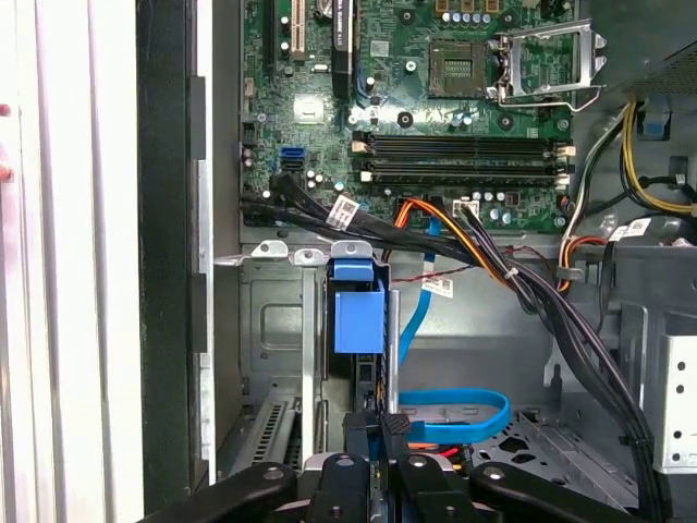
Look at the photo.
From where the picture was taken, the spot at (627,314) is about 26.1 cm away.
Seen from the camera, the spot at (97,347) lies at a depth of 34.3 cm.
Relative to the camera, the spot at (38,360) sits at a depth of 34.3 cm.
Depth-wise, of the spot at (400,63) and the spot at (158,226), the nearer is the spot at (158,226).
